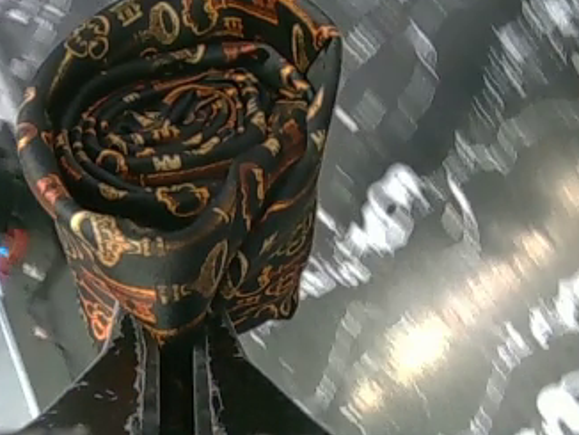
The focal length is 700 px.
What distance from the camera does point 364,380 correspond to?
37.8cm

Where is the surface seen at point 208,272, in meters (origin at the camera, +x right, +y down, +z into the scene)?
(-0.013, 0.008, 0.107)

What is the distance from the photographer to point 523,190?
34.2 centimetres

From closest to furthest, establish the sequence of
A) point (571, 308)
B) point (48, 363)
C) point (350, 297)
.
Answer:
point (571, 308), point (350, 297), point (48, 363)

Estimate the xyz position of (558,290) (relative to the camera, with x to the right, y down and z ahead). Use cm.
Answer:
(11.7, 3.2, 32.5)

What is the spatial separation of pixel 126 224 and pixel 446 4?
1.046 feet

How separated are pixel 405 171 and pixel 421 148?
0.015m

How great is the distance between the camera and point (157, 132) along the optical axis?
0.422 ft

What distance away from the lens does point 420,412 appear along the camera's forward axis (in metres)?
0.357

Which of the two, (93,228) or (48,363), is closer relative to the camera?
(93,228)

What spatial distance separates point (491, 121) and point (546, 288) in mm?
85

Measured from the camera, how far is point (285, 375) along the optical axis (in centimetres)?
41.3

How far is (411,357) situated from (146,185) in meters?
0.271

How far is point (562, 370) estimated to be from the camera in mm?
319

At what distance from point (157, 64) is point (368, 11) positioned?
28.9cm

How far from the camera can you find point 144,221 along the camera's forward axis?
114mm

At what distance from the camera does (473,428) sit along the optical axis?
1.113 ft

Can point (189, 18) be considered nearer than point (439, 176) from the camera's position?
Yes

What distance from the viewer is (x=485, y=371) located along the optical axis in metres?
0.340

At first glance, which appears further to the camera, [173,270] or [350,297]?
[350,297]

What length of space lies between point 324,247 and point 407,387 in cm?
9.1

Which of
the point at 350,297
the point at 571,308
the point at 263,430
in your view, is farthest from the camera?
the point at 350,297

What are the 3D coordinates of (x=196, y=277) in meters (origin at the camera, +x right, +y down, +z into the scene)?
(-0.014, 0.009, 0.105)
